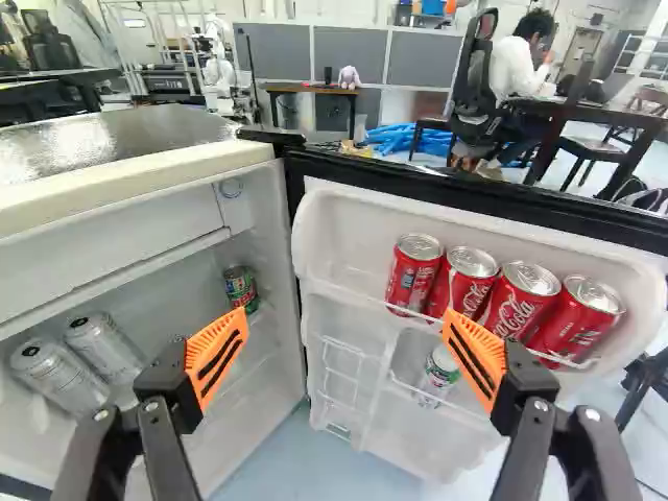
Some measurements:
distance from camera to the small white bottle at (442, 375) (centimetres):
37.2
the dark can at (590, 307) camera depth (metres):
0.228
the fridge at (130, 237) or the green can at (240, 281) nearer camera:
fridge
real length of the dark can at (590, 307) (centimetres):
8.7
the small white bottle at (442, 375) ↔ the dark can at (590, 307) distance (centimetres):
21.0
